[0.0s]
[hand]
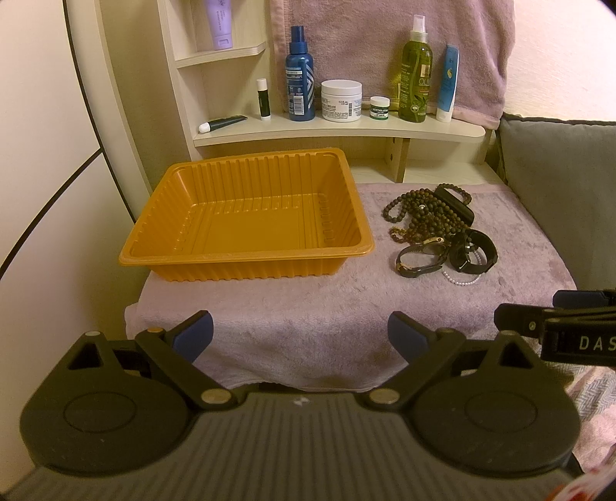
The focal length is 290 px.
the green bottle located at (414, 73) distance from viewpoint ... 35cm
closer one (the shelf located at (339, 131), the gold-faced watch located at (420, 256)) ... the gold-faced watch
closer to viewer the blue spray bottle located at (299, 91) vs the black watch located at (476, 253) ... the black watch
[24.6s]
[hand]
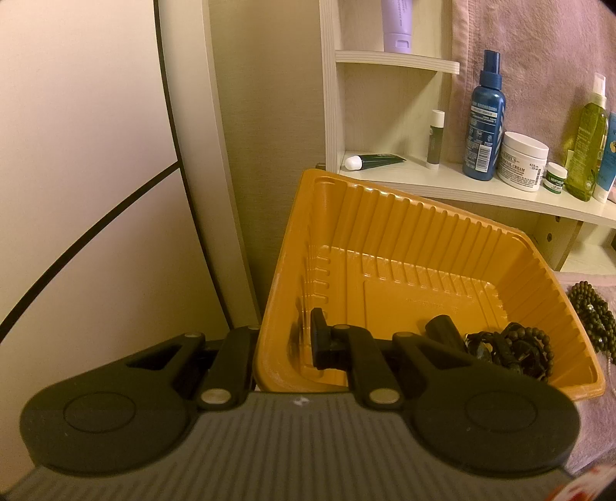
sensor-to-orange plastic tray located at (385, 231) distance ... 27cm
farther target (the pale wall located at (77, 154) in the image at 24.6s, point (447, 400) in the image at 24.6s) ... the pale wall located at (77, 154) in the image at 24.6s
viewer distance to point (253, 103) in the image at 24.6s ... 34cm
